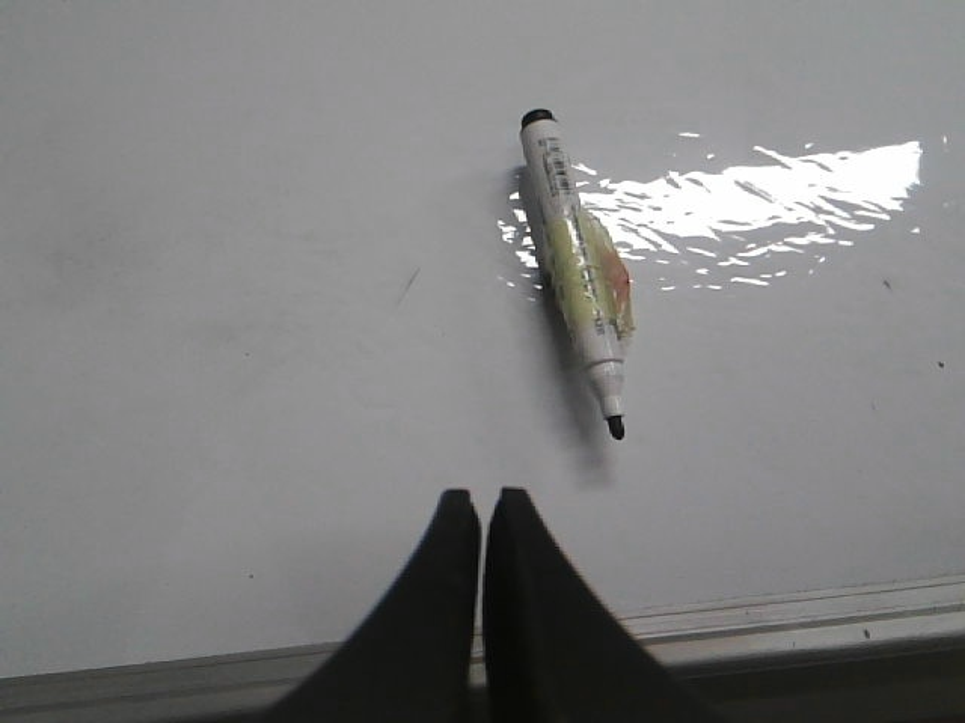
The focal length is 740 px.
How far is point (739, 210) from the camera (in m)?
0.29
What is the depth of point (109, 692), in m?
0.24
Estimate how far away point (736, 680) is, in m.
0.23
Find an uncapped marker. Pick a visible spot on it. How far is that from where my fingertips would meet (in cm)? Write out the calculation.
Where the fingertips would meet: pixel (481, 542), depth ≈ 11.6 cm
Uncapped marker: pixel (575, 273), depth ≈ 25.8 cm
Ahead = object depth - fingertip depth = 25.8 - 11.6 = 14.2 cm
Right of the fingertips ≈ 3.2 cm
Down from the fingertips ≈ -5.3 cm
Straight-line distance = sqrt(ahead^2 + right^2 + down^2) = sqrt(14.2^2 + 3.2^2 + (-5.3)^2) = 15.5 cm
